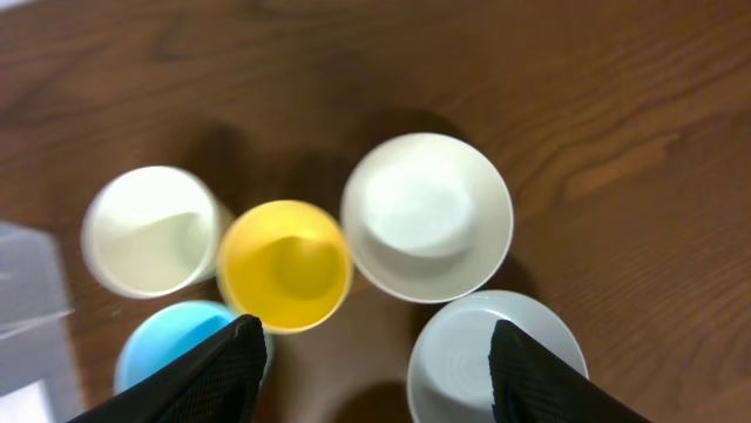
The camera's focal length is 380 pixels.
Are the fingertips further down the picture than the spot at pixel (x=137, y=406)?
No.
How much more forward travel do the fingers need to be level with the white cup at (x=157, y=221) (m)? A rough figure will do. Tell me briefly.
0.17 m from the fingertips.
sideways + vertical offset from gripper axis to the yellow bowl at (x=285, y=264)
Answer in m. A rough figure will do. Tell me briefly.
You'd move 0.07 m to the left and 0.09 m down.
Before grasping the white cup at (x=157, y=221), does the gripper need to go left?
Yes.
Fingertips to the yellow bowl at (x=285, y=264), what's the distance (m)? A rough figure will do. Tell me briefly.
0.21 m.
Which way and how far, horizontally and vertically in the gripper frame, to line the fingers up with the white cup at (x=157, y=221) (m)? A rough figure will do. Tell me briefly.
Move 0.15 m to the left and 0.05 m down.
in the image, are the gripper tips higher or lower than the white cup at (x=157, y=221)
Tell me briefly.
In the image, the gripper tips appear lower than the white cup at (x=157, y=221).
